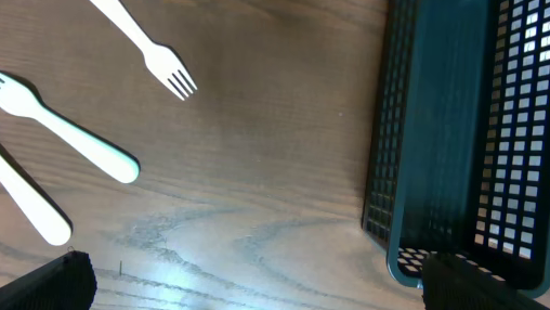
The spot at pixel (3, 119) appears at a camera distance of 292 millimetres.
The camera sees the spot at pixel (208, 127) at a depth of 320 millimetres.
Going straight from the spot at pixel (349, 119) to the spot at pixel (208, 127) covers 134 millimetres.
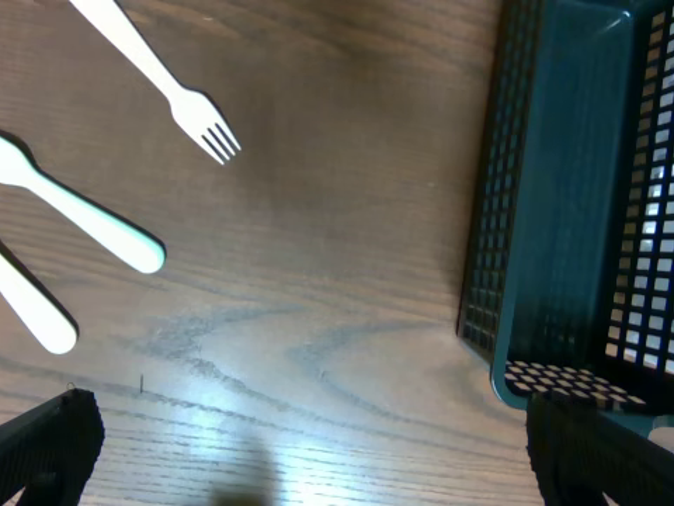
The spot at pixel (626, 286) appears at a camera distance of 323 millimetres.
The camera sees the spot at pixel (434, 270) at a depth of 334 millimetres.
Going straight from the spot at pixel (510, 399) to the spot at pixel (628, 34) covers 289 millimetres.
